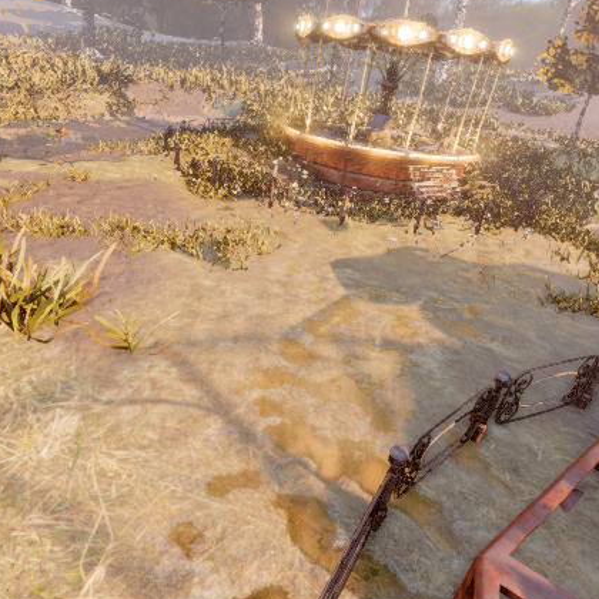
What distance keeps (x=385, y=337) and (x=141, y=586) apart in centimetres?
504

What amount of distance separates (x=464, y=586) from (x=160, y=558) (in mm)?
2303

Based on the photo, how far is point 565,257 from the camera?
41.8 ft

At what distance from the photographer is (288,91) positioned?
29.0m

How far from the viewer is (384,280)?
9480mm

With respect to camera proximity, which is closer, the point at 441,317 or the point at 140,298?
the point at 140,298

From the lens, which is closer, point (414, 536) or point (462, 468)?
point (414, 536)

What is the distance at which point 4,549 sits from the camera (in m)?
3.30

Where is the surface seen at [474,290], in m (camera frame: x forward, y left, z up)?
(9.78, -3.56, 0.20)

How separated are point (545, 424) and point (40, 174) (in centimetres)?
1304

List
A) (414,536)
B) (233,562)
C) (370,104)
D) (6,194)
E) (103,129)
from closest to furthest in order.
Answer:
(233,562)
(414,536)
(6,194)
(103,129)
(370,104)

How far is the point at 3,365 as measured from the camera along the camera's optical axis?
5.13 m

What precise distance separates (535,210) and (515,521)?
14176 mm

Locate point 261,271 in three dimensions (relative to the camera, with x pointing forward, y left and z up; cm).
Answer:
(875, 76, 54)

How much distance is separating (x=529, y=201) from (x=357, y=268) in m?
7.60

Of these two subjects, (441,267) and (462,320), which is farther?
(441,267)

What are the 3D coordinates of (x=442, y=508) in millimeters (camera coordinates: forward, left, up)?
(4698, -1404, -2077)

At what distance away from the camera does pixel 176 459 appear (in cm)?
447

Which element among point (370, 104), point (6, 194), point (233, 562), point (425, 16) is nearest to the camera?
point (233, 562)

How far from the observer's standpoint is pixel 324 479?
4.73 metres

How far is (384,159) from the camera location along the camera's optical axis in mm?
15955

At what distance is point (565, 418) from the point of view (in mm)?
6338

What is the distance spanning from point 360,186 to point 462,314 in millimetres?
9200
